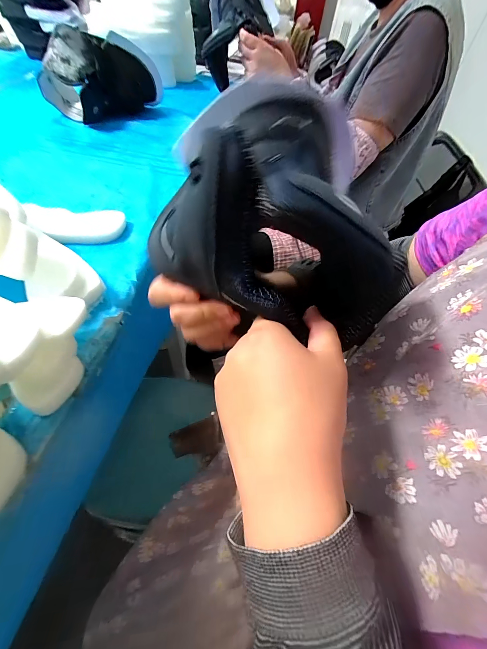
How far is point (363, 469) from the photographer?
215mm

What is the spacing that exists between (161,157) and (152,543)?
30.57 inches

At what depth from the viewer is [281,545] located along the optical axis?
122mm

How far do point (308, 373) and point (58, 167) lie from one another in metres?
0.725

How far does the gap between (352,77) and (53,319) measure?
0.744m

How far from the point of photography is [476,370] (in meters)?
0.171

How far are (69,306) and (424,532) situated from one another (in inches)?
14.77

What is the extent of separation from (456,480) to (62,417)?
35.1 cm

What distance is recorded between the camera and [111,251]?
455mm

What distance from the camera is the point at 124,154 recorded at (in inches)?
25.83

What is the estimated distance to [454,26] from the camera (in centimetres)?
49.1

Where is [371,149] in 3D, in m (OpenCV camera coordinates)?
(0.274, -0.377, 0.600)

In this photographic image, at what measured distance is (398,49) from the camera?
1.713 ft

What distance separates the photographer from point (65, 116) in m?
0.731

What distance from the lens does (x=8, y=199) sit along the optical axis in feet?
1.205

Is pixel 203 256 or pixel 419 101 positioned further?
pixel 419 101

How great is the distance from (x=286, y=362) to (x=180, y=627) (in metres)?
0.433

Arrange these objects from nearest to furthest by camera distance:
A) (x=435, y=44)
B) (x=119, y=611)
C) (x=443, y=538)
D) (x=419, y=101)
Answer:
(x=443, y=538) → (x=119, y=611) → (x=435, y=44) → (x=419, y=101)

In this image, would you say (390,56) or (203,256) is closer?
(203,256)

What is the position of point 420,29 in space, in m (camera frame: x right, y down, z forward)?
(0.317, -0.529, 0.500)

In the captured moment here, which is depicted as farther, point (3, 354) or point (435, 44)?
point (435, 44)

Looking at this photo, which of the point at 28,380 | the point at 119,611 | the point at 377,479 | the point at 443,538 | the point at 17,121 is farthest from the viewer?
the point at 17,121

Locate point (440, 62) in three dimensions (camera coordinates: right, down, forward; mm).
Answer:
(365, -485, 517)
